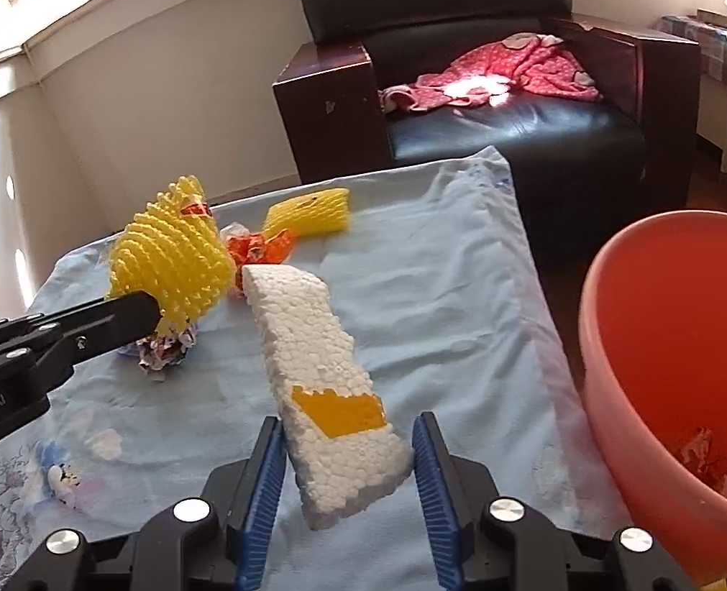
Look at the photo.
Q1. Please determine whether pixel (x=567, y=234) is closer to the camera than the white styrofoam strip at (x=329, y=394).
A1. no

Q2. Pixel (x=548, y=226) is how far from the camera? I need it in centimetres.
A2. 88.3 cm.

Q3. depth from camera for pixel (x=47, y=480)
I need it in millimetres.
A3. The camera is 231 mm from pixel (x=47, y=480).

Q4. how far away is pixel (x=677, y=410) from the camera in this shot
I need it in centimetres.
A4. The depth is 29.6 cm.

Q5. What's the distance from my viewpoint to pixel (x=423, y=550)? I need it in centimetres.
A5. Looks like 16.6 cm.

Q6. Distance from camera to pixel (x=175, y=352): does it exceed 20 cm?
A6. yes

